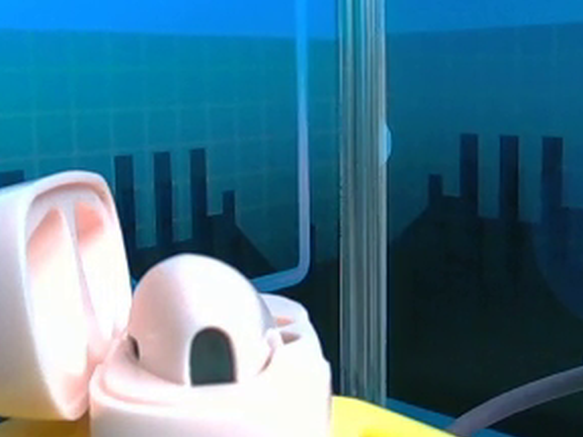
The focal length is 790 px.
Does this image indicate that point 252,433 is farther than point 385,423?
No

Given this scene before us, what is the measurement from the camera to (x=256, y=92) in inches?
31.15

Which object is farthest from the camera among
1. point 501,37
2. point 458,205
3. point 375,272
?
point 375,272

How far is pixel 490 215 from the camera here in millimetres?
824

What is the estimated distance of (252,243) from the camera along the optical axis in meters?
0.808

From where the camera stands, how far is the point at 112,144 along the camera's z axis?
2.196ft

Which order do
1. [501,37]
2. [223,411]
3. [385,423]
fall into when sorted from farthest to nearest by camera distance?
[501,37], [385,423], [223,411]

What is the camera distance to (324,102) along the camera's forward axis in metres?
0.872

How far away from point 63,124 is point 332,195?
14.04 inches

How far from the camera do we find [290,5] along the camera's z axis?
0.816 metres

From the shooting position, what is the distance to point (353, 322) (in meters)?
0.923

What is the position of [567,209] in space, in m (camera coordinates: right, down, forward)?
(0.259, -0.010, 0.772)

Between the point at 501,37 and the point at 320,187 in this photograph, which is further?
the point at 320,187

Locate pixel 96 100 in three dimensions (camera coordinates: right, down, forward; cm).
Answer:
(-16.6, -10.0, 65.2)

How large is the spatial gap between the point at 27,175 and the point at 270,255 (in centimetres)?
29.7

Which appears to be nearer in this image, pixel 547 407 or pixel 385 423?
pixel 385 423

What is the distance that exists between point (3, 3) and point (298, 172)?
37.3 centimetres

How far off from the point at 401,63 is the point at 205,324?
0.827 meters

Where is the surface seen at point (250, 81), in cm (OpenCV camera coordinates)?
(-4.2, -13.7, 78.5)

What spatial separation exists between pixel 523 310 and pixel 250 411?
796 millimetres

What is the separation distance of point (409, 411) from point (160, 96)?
45.2cm

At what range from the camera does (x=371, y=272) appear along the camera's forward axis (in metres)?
0.907

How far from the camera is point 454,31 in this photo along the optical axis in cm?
81.7
